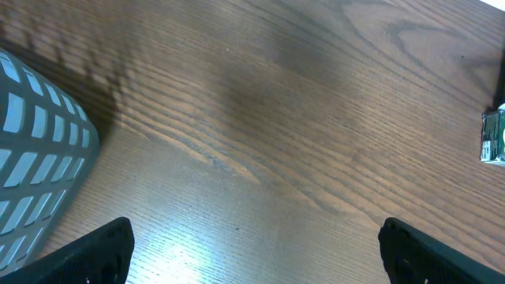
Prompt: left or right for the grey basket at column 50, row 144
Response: left

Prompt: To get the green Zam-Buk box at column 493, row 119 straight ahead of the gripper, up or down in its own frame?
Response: down

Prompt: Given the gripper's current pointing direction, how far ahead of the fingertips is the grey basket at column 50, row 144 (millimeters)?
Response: 94 millimeters

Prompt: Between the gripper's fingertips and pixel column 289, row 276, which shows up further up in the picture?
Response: the gripper's fingertips

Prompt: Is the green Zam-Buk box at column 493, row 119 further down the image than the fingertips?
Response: no

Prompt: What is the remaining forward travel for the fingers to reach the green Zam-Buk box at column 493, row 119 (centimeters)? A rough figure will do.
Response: 23 centimeters

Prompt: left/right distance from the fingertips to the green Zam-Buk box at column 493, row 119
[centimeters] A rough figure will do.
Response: 30 centimeters right

